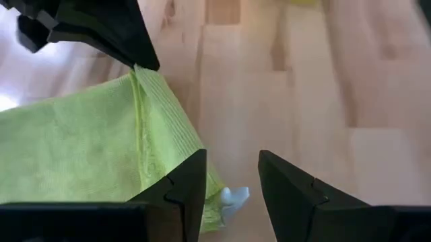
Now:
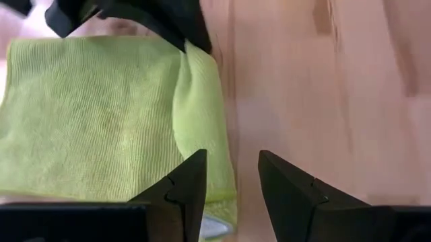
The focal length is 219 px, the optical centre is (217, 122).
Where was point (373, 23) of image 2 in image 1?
[321, 63]
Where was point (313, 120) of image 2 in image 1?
[266, 147]
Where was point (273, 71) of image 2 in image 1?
[233, 102]
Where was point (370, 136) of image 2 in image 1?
[316, 162]
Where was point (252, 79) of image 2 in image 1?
[214, 109]
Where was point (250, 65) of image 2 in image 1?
[213, 96]
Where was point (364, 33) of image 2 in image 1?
[313, 71]
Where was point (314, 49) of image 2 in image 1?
[269, 83]
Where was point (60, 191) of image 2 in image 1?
hidden
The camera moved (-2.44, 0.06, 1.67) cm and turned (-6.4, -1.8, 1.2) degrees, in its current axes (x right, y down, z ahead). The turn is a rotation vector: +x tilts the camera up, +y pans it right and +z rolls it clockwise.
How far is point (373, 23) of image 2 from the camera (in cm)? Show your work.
In image 1: (321, 63)
Lens distortion: small
Corrected for the turn = (321, 63) rotated by (6.4, 1.8, -1.2) degrees = (332, 32)
Parallax in x = 332 - 373 = -41 px
Pixels from centre = 332 - 217 = 115 px
Depth = (focal length * move right - pixels from centre * move ahead) / parallax = (219 * (-2.44) - 115 * 1.67) / (-41) = (-534.36 - 192.05) / (-41) = -726.41 / (-41) = 17.7 cm
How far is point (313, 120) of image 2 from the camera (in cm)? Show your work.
In image 1: (266, 147)
Lens distortion: small
Corrected for the turn = (266, 147) rotated by (6.4, 1.8, -1.2) degrees = (273, 121)
Parallax in x = 273 - 313 = -40 px
Pixels from centre = 273 - 217 = 56 px
Depth = (focal length * move right - pixels from centre * move ahead) / parallax = (219 * (-2.44) - 56 * 1.67) / (-40) = (-534.36 - 93.52) / (-40) = -627.88 / (-40) = 15.7 cm
